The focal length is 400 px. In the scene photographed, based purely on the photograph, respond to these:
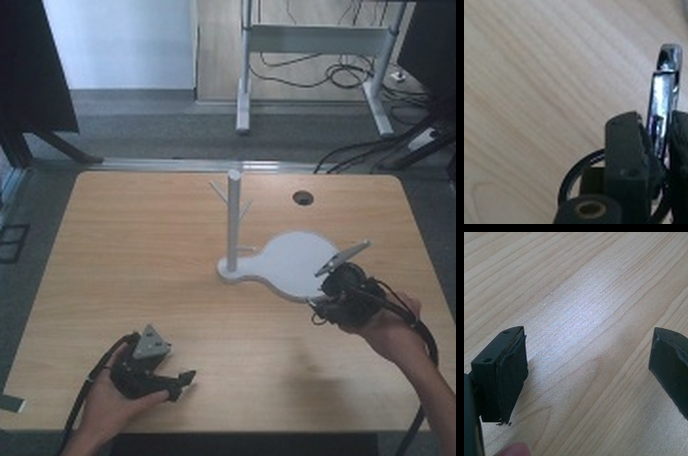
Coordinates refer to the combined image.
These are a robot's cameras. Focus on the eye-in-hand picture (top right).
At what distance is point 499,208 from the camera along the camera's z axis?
0.206 meters

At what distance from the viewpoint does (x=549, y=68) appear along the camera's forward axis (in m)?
0.218

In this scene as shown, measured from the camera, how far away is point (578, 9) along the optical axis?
22.4 centimetres

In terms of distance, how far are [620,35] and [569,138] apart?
6.3cm

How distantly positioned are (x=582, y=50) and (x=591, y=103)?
30 mm

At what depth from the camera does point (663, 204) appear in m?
0.093

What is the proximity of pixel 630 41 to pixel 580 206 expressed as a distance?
158 mm

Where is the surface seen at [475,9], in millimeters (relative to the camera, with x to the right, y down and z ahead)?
(-54, -56, 228)

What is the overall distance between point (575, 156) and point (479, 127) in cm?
5.2

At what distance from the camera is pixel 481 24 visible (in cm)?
22.6

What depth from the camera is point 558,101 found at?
21.4 centimetres

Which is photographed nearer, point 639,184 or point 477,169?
point 639,184

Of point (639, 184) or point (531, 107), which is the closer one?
point (639, 184)

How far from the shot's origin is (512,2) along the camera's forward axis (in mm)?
227

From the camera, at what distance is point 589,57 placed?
0.218m

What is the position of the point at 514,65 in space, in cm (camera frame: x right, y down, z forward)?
(-3.2, -2.5, 22.0)
